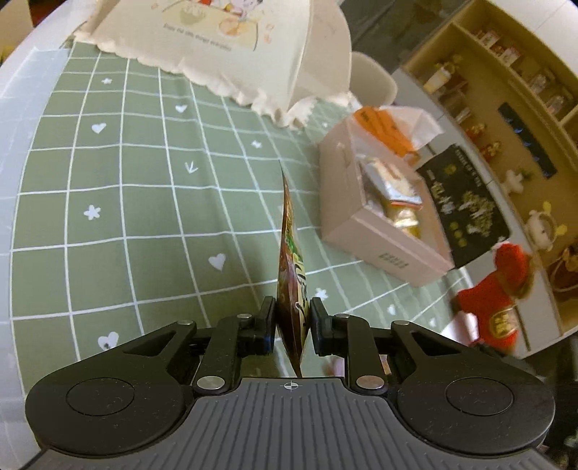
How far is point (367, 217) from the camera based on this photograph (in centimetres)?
26.6

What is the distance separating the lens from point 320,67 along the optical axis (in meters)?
0.598

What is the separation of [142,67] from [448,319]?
0.615m

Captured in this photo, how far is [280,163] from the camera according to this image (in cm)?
32.9

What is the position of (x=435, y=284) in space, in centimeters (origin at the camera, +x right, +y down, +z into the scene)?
(25.1, 7.9, 41.3)

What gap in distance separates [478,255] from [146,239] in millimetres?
541

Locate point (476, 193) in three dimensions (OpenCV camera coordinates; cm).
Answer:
(37.5, -9.0, 44.3)

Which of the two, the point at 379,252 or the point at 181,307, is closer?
the point at 181,307

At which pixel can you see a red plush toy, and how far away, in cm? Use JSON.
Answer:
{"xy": [502, 289], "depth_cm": 35.2}

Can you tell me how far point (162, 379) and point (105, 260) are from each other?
14.0cm

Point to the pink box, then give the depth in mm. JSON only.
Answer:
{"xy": [376, 231], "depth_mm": 279}

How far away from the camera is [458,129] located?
108.6cm

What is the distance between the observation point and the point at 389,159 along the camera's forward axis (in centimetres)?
42.2

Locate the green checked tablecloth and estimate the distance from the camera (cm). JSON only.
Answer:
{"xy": [126, 203], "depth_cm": 18.7}

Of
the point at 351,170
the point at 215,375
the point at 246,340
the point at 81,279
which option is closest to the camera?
the point at 215,375

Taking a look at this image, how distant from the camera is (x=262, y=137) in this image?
33.8 cm

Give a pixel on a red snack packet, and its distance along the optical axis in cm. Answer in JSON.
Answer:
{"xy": [291, 260], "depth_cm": 12.4}

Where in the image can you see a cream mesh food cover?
(231, 47)

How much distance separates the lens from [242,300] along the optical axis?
207mm

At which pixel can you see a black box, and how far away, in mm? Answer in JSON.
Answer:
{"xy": [466, 206], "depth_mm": 459}

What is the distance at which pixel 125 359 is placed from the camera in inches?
2.46

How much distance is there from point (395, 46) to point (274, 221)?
167.5 centimetres

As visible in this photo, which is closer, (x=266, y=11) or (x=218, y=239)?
(x=218, y=239)
